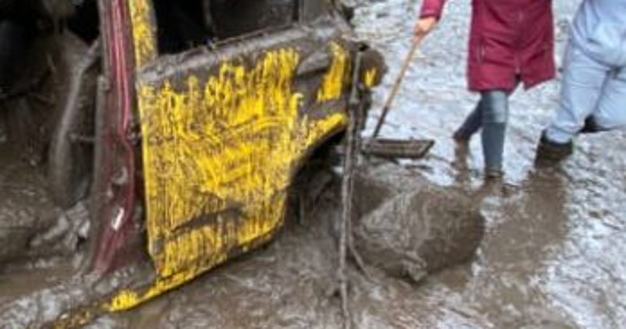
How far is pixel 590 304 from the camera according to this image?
370cm

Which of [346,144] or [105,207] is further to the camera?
[346,144]

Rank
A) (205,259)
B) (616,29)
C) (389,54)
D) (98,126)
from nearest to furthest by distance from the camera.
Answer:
1. (98,126)
2. (205,259)
3. (616,29)
4. (389,54)

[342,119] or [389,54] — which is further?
[389,54]

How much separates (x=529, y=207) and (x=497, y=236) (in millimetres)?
462

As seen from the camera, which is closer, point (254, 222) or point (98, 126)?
point (98, 126)

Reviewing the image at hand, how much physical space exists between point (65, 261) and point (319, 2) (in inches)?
65.7

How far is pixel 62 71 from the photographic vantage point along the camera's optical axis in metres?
2.66

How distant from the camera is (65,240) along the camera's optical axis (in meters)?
2.66

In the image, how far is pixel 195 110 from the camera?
2592mm

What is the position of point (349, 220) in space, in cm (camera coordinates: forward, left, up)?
(361, -17, -28)

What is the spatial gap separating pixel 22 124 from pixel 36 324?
0.98m

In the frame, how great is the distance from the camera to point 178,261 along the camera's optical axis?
2.82 metres

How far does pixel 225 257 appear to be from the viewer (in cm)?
307

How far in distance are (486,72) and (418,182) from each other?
0.92m

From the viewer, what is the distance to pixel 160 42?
342 cm

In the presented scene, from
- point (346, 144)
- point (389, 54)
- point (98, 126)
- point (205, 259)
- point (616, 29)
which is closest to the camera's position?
point (98, 126)

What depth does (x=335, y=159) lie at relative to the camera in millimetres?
3953

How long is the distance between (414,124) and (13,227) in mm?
3535

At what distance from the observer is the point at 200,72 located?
2.59 meters

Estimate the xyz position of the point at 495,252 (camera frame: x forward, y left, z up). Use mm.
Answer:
(4002, -945, -475)

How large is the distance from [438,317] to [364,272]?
0.39 m

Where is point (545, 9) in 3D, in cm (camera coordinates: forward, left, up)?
(434, -129, 88)
